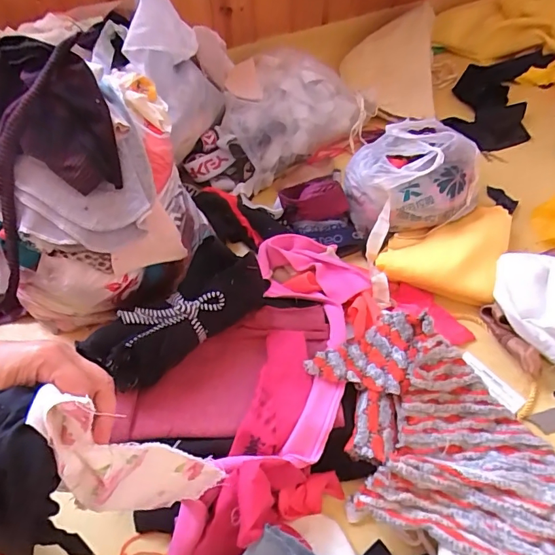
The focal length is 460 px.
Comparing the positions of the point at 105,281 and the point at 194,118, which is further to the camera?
the point at 194,118

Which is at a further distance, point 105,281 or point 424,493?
point 105,281

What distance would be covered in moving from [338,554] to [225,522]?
119 millimetres

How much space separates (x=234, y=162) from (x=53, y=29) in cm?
36.0

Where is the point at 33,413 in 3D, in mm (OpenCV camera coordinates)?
(-161, 89, 302)

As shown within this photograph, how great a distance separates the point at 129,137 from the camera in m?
0.486

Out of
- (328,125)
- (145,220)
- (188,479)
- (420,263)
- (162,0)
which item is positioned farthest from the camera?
(328,125)

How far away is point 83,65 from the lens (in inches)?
18.66

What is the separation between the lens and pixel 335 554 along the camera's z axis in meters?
0.463

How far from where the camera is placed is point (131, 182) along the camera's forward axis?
477 mm

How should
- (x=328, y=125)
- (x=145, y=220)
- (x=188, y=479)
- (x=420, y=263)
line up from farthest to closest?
1. (x=328, y=125)
2. (x=420, y=263)
3. (x=145, y=220)
4. (x=188, y=479)

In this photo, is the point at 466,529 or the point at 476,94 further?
the point at 476,94

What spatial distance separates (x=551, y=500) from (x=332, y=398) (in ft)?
0.741

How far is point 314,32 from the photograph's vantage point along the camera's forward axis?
4.785 ft

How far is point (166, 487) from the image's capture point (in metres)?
0.423

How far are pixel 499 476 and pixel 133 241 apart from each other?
0.442 meters

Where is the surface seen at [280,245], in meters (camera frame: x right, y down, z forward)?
(0.004, -0.049, 0.691)

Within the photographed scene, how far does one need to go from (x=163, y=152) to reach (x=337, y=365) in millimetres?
306

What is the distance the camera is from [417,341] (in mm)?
491

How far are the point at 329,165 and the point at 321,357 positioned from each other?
49.2 centimetres

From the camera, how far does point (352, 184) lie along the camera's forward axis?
2.456 feet

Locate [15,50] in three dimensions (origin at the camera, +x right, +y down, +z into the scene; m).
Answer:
(-0.262, -0.227, 0.457)

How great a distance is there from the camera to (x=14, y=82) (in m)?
0.469
